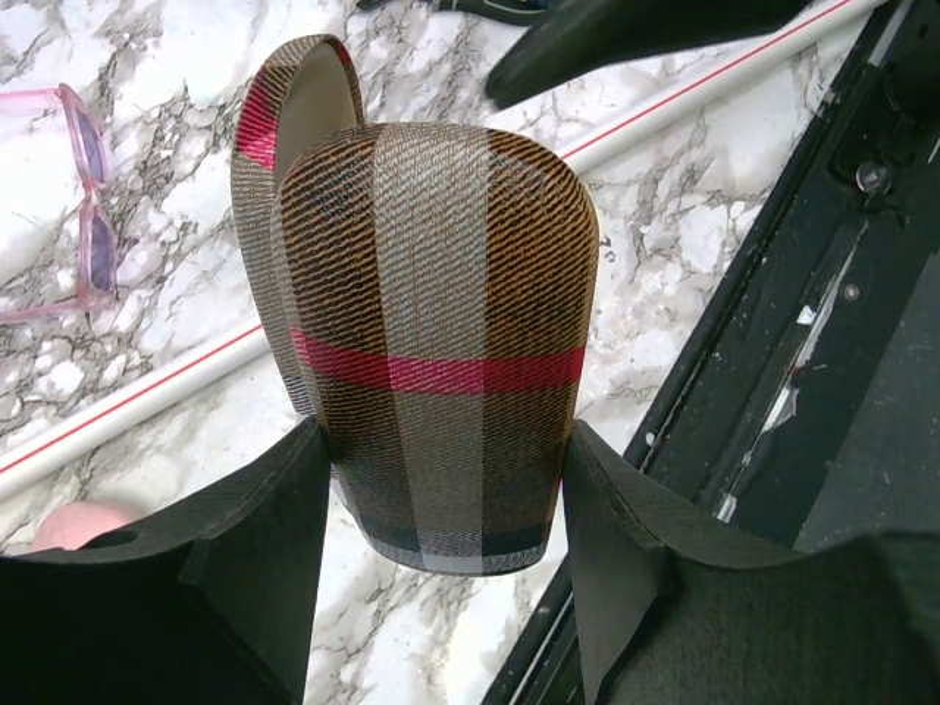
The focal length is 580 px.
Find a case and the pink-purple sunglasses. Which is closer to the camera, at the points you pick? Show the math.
Case: at (441, 338), depth ≈ 10.5 cm
Pink-purple sunglasses: at (100, 256), depth ≈ 39.8 cm
Comparison: 10.5 < 39.8
Answer: case
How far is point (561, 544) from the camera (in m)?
0.41
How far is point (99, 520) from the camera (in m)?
0.35
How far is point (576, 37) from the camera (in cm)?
11.3
